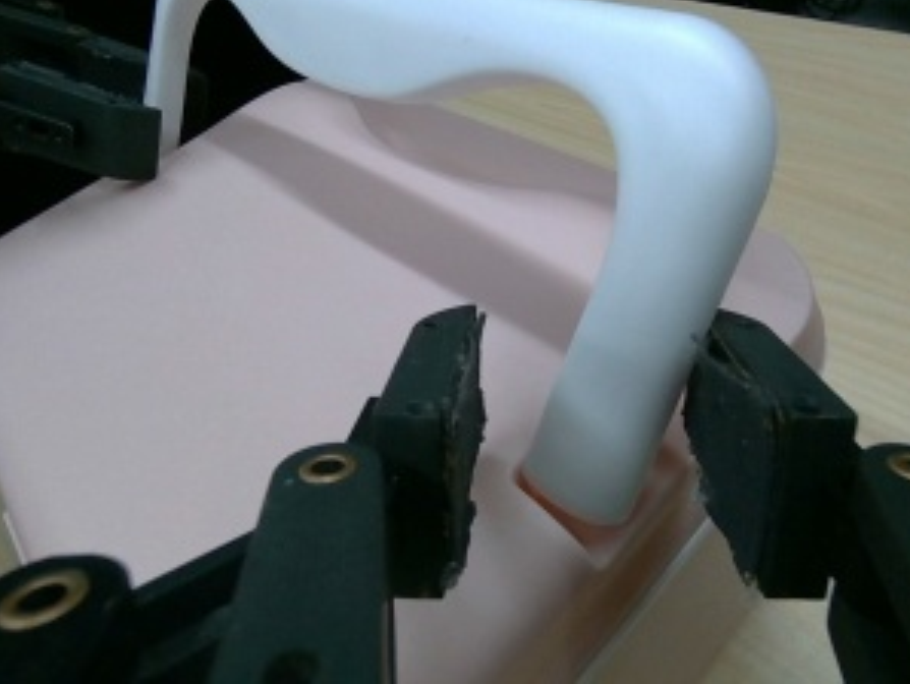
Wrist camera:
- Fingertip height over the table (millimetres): 164
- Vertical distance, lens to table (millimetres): 251
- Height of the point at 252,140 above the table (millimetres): 153
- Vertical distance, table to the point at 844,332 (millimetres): 0
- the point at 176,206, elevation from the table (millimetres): 153
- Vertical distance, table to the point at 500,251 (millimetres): 145
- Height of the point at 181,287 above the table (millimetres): 151
